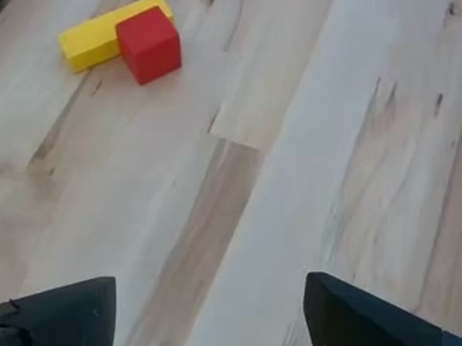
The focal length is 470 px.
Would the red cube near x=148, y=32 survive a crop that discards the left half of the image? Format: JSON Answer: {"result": "no"}
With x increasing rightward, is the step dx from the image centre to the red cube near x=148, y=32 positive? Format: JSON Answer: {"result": "no"}
